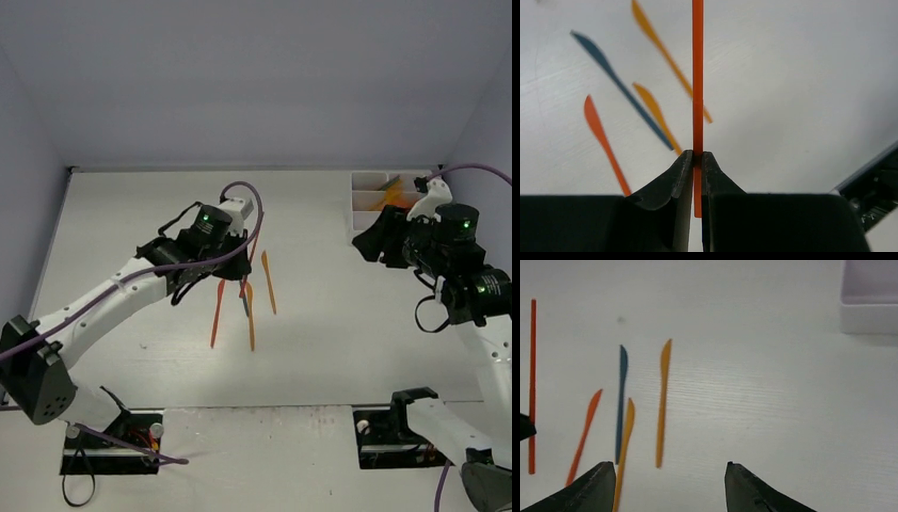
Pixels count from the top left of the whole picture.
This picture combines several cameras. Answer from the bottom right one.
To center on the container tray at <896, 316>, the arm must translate right.
